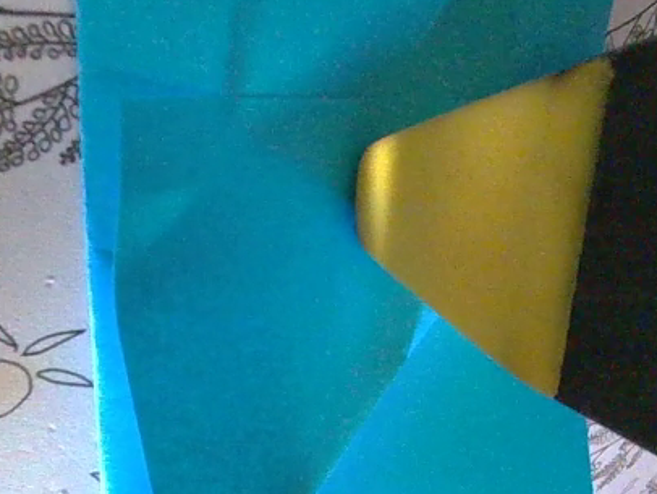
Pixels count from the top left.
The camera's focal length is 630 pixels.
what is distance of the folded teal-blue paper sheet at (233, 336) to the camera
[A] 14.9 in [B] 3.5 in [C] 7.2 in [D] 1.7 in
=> B
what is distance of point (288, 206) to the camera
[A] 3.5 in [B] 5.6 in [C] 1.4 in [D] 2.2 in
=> A
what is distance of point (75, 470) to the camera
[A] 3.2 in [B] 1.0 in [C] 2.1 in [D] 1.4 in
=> A
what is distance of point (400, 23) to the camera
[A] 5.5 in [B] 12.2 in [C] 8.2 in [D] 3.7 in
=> D
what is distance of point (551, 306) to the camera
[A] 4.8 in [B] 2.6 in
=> B
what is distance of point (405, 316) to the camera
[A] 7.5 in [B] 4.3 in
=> B
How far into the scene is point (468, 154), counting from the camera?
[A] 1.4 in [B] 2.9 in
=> B
